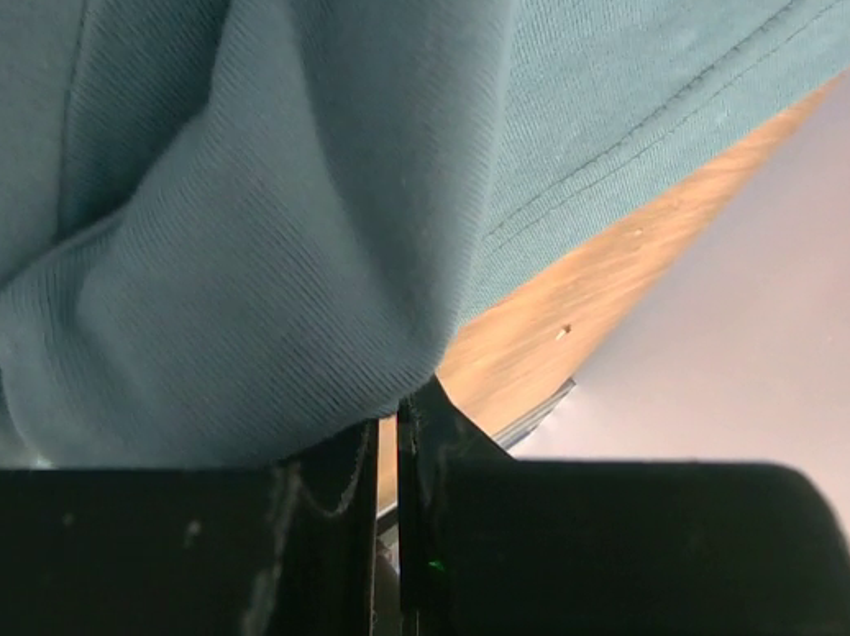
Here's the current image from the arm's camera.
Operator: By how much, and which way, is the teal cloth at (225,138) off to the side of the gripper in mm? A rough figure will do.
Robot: It's 20mm to the left.
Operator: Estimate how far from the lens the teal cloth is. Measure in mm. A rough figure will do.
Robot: Close to 83mm.
